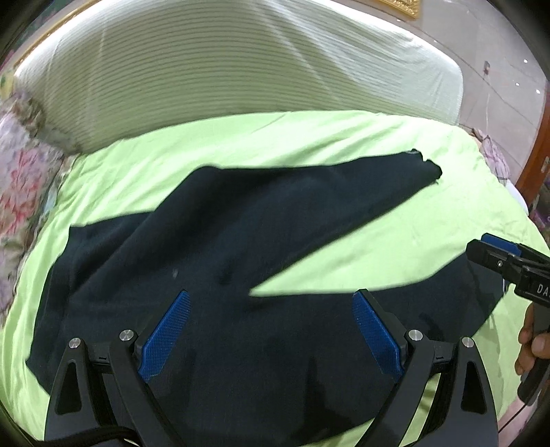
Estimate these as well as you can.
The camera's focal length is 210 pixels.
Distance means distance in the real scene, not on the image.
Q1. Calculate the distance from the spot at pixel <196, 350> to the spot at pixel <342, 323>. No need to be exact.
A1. 0.14 m.

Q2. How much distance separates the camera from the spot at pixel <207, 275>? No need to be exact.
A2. 0.20 m.

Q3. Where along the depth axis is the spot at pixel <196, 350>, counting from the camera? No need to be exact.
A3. 0.16 m.

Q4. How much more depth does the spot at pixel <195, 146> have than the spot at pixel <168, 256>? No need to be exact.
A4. 0.14 m.

